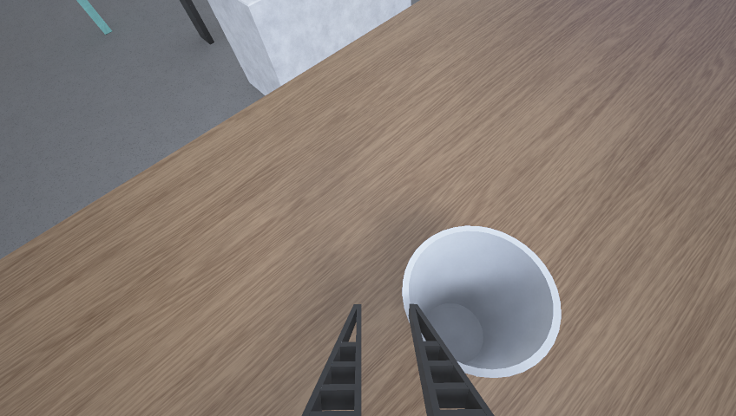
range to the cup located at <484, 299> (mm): 204
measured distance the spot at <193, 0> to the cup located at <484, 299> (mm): 2858
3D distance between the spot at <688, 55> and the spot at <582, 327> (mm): 356
